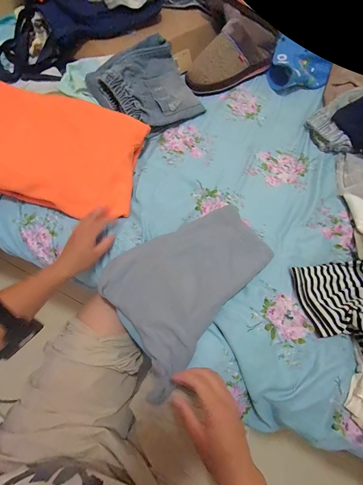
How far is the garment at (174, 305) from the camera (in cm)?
41.6
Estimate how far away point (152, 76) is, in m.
0.55
